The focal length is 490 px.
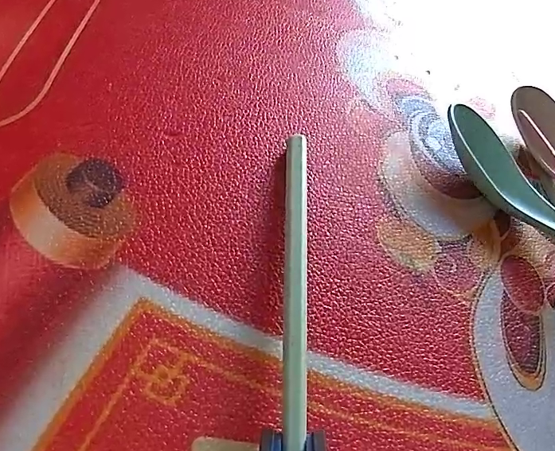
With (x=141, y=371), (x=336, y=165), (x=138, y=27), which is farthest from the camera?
(x=138, y=27)

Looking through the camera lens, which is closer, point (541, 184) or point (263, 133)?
point (263, 133)

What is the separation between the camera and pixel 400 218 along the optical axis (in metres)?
0.18

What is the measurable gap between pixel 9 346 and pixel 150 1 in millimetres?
189

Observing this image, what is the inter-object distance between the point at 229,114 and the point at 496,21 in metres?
0.28

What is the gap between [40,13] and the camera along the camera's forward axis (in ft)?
0.69

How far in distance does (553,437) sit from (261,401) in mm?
109

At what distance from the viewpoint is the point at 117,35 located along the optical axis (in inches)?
8.30

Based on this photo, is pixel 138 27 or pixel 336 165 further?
pixel 138 27

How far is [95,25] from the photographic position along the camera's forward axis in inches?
8.36

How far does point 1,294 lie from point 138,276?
0.04 m

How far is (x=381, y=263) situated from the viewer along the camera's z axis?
0.17 m

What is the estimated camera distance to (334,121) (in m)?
0.21

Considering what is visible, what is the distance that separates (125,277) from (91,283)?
10 millimetres

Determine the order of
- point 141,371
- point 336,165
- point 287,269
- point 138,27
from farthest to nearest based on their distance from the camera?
1. point 138,27
2. point 336,165
3. point 287,269
4. point 141,371

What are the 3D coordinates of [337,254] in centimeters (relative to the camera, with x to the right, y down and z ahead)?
(2.0, 1.0, 16.5)

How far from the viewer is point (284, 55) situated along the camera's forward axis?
0.23m

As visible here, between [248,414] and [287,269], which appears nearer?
[248,414]

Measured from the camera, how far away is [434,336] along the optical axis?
156 millimetres

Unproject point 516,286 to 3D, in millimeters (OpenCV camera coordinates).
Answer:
(96, 22, 181)

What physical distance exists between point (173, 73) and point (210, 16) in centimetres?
5.6

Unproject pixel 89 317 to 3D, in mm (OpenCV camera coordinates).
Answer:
(-54, 25, 131)

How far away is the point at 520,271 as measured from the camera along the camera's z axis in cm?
18.6
